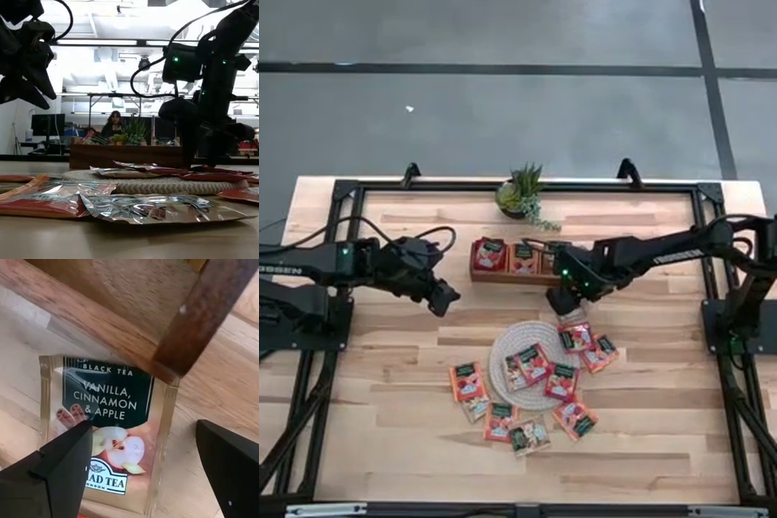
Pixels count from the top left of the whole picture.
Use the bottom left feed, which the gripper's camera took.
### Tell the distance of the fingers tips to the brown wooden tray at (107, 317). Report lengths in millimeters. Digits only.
53

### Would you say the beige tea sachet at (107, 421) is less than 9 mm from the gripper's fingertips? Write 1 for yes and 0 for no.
0

